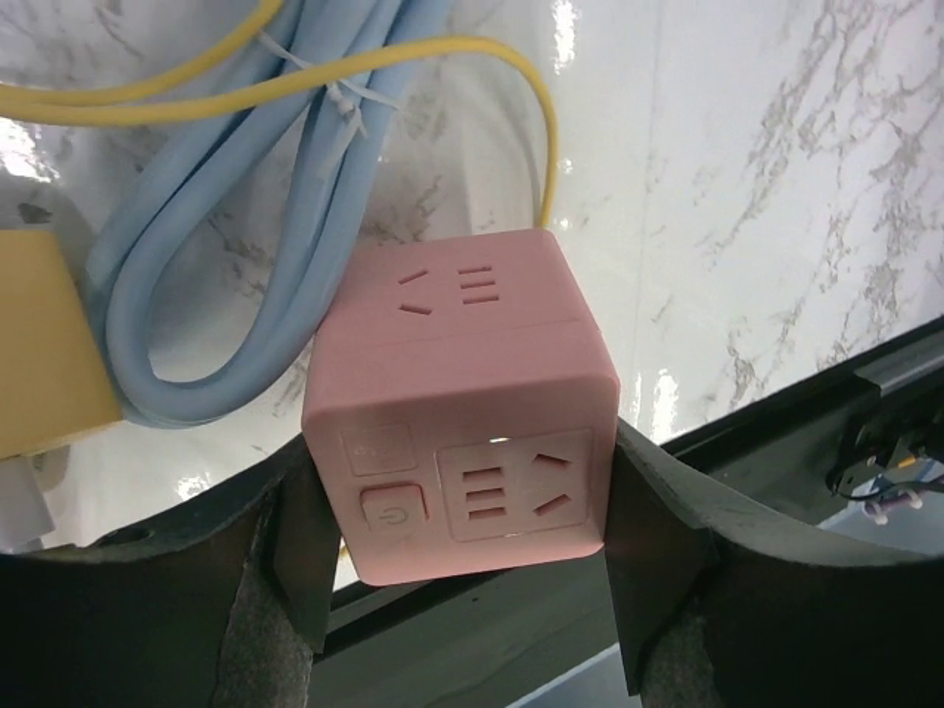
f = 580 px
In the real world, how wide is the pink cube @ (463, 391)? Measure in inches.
2.3 inches

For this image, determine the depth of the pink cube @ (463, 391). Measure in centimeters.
10.4 centimeters

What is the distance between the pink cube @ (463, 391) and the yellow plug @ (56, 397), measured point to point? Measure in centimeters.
8.1 centimeters

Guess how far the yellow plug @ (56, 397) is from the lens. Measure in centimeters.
11.2 centimeters

